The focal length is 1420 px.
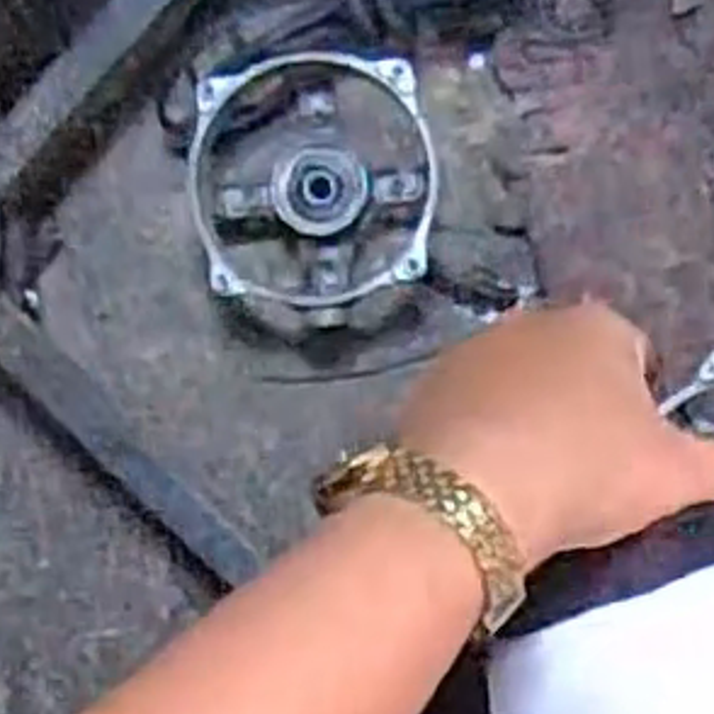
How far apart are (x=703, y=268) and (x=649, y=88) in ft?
0.213

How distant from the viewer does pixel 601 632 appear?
40.6cm

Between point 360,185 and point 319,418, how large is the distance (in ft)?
0.289

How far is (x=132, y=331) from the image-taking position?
0.529 m

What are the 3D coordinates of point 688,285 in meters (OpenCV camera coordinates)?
(0.116, -0.025, 0.494)

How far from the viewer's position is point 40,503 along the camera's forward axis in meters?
0.527

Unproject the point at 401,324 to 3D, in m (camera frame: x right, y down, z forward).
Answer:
(0.017, -0.012, 0.521)

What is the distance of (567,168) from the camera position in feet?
1.640

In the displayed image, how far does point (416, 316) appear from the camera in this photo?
0.520 m

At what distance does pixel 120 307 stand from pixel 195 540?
105 millimetres

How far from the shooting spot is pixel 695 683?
40.4 cm

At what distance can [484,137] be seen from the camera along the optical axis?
0.514 metres

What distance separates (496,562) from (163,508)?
16.8cm

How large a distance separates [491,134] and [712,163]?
78 millimetres

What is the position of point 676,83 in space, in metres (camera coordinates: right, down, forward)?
(0.111, -0.094, 0.495)

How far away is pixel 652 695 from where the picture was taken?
40.1cm

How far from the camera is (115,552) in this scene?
0.519 metres

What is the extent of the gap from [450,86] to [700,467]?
18.0 cm
